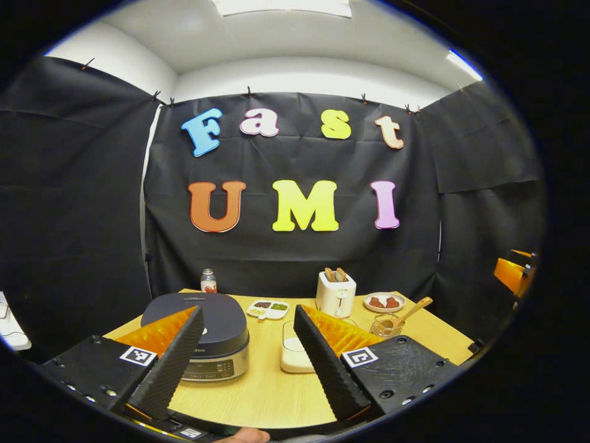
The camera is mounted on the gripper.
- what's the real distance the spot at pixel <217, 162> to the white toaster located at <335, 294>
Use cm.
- about 91.5 cm
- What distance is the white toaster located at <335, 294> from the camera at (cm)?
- about 61.8 cm
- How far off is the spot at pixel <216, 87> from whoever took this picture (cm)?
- about 99.4 cm
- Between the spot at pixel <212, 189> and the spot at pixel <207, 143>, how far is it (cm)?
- about 32.1 cm
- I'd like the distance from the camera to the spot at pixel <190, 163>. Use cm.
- about 94.0 cm
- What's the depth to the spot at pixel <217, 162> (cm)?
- about 95.4 cm
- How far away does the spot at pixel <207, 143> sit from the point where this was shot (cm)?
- about 94.2 cm
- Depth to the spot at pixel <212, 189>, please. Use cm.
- about 93.1 cm
